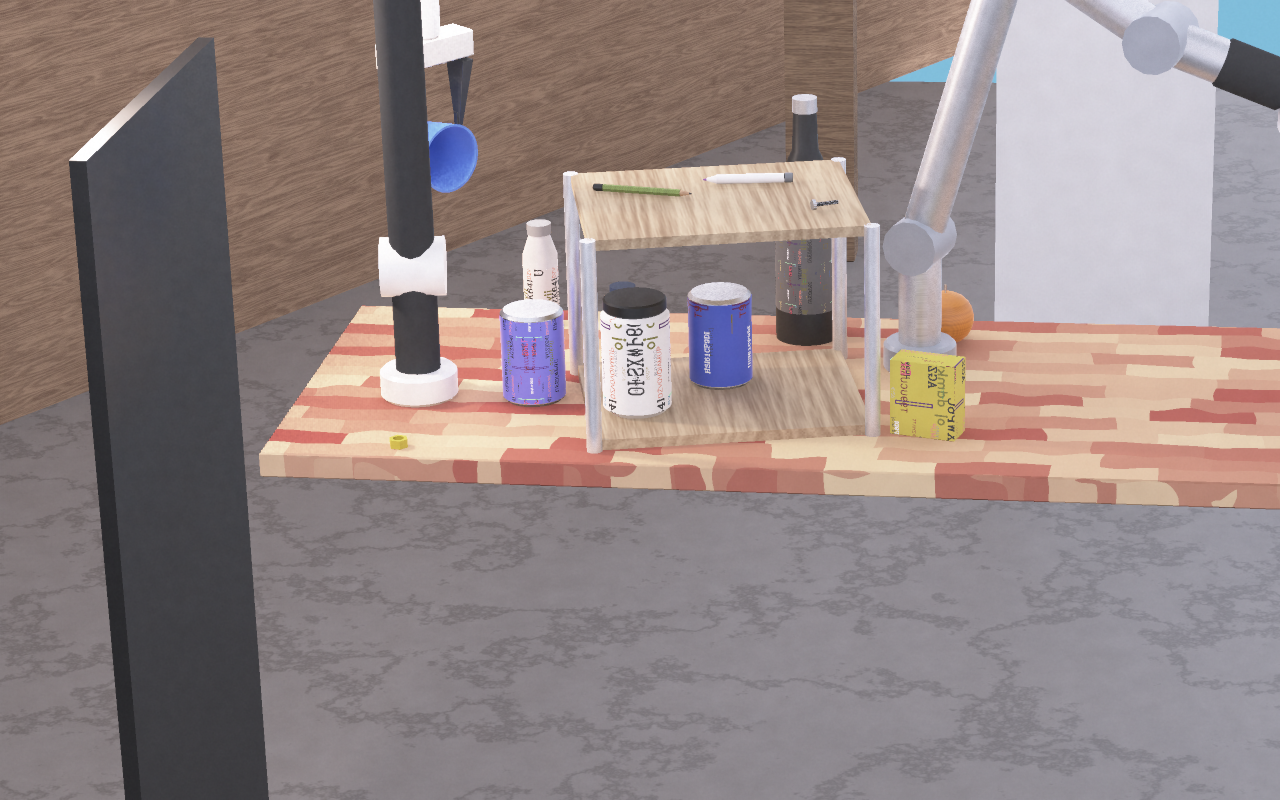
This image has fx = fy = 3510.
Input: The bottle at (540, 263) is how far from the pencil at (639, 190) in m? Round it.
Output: Approx. 0.3 meters.
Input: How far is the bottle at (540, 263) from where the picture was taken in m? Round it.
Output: Approx. 4.3 meters.
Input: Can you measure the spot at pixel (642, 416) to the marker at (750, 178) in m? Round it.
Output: Approx. 0.3 meters.
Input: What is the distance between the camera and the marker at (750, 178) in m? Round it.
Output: Approx. 4.0 meters.
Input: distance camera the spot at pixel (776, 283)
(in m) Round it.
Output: Approx. 4.3 meters.
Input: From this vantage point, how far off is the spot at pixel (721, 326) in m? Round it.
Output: Approx. 4.1 meters.
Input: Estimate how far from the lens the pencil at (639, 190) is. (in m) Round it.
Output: Approx. 4.0 meters.
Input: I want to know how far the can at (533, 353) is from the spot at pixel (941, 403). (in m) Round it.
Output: Approx. 0.5 meters.
